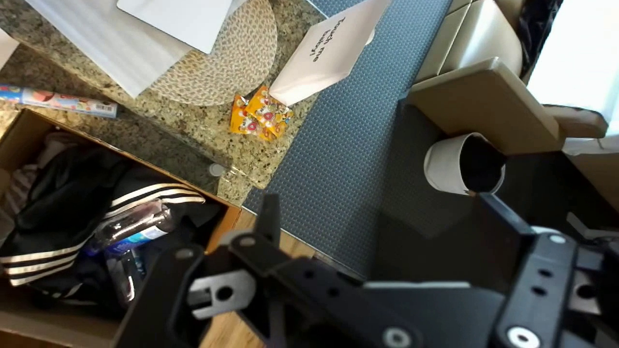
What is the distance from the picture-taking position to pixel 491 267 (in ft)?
8.63

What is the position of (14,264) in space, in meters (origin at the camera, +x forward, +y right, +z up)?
(0.576, -0.482, -0.146)

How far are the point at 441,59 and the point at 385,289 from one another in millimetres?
2327

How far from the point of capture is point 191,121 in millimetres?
796

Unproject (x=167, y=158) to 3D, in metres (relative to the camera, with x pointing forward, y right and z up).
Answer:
(0.882, -0.359, 0.041)

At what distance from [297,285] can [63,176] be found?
72.4cm

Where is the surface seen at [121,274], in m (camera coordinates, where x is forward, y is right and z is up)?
(0.717, -0.385, -0.203)

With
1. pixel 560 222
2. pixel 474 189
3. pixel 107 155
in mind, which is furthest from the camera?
pixel 560 222

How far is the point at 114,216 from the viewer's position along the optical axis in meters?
0.68

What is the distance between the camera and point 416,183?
2350mm

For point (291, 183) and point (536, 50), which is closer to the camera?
point (291, 183)

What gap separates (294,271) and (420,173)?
238.7cm

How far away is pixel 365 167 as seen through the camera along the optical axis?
85.49 inches

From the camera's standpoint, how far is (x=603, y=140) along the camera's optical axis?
1.86 m

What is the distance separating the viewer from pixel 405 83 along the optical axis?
2.33m

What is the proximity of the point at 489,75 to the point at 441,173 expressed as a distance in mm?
701

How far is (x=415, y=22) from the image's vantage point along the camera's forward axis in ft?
7.84

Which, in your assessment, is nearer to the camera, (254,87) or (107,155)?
(107,155)

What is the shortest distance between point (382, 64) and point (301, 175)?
909mm

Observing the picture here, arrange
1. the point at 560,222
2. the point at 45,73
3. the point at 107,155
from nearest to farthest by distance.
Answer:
the point at 107,155 → the point at 45,73 → the point at 560,222

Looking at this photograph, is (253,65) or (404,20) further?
(404,20)

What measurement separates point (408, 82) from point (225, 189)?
6.025 ft

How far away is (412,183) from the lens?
7.655 feet
